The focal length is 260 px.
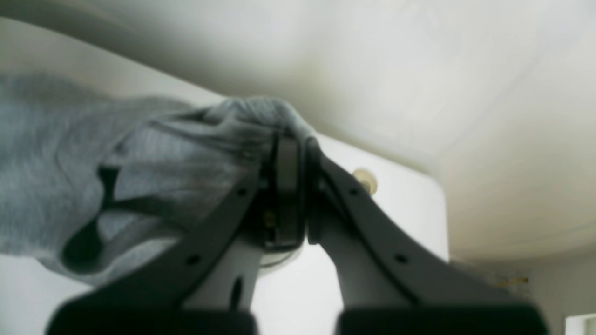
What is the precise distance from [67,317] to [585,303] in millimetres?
1613

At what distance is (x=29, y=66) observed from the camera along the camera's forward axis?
0.444m

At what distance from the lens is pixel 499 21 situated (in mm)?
396

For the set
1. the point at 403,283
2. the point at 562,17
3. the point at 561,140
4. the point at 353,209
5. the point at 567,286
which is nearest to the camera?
the point at 403,283

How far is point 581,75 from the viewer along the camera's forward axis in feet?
1.421

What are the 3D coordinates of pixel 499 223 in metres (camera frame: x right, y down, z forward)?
(0.708, 0.197, 0.895)

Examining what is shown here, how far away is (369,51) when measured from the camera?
1.552 feet

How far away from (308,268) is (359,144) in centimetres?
34.3

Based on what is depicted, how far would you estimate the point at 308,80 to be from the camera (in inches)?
21.53

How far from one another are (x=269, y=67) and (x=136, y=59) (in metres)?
0.316

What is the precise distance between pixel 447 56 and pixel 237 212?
52.0cm

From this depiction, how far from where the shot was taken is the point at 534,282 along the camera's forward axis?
3.870 feet

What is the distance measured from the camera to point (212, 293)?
0.056m

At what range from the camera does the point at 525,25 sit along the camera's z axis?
1.287 feet

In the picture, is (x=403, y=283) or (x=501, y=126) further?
(x=501, y=126)

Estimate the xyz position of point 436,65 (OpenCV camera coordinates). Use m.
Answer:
(0.255, -0.191, 0.472)

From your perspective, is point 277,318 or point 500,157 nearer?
point 277,318

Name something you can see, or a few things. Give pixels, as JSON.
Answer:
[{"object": "T-shirt", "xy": [139, 163]}]
